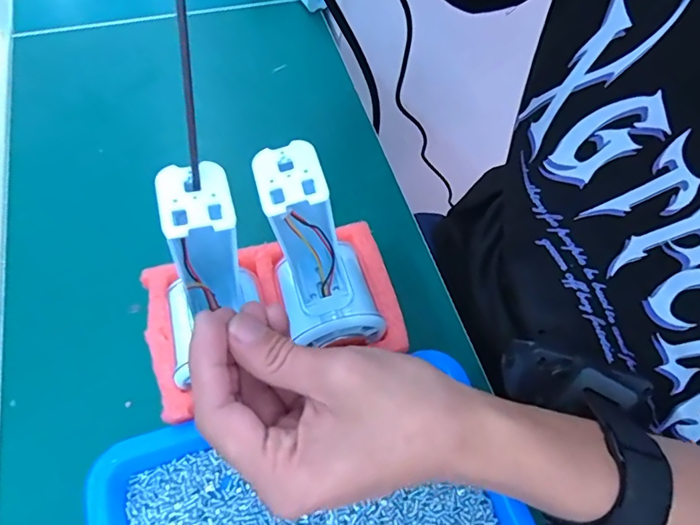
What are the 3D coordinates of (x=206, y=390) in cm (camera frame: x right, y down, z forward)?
(-5.2, 4.7, 17.6)

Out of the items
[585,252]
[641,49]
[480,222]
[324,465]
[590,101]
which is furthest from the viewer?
[480,222]

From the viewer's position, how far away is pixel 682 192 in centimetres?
24.3

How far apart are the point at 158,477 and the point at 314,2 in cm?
44.7

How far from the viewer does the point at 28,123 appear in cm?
44.7

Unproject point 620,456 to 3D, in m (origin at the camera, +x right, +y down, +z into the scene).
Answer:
(0.109, 0.079, 0.202)

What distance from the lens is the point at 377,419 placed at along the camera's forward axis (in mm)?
174

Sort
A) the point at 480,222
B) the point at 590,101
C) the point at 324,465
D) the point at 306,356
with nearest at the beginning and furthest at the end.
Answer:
the point at 324,465, the point at 306,356, the point at 590,101, the point at 480,222

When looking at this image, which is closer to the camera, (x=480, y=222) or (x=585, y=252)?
(x=585, y=252)

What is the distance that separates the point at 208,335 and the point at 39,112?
396 millimetres

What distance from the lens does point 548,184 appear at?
0.303m

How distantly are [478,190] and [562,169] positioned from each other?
18.3 centimetres

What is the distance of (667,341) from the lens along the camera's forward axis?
0.866 feet

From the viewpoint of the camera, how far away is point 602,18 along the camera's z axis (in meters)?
0.241

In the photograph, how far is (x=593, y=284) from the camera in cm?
30.8

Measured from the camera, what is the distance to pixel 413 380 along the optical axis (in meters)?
0.183

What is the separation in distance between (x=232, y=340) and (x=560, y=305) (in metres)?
0.230

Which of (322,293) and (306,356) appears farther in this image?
(322,293)

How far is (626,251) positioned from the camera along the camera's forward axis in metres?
0.282

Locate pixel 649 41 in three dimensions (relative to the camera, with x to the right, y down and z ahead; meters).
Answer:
(0.138, -0.102, 0.230)

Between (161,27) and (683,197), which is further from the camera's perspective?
(161,27)

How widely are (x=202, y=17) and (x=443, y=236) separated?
326 mm

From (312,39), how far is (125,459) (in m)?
0.397
